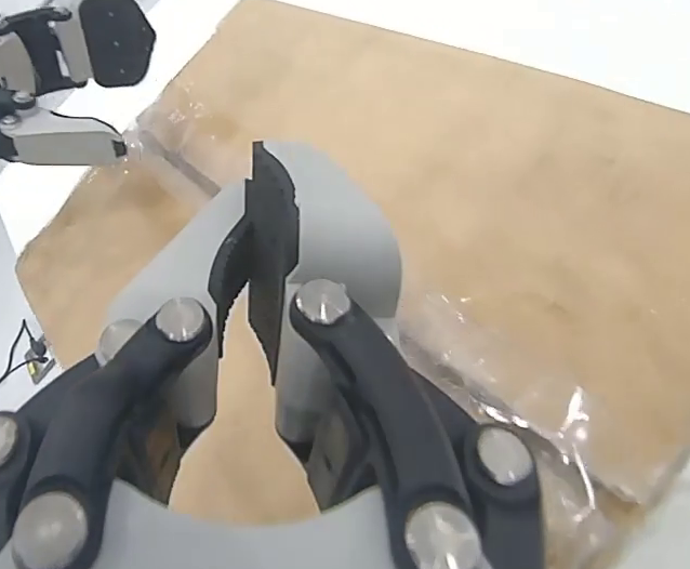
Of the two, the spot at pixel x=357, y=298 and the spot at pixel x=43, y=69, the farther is the spot at pixel x=43, y=69.
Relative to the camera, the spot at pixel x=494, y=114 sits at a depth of 210 millimetres.
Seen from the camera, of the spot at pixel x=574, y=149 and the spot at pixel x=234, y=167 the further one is the spot at pixel x=234, y=167.
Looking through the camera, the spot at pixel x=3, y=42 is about 220 millimetres away.
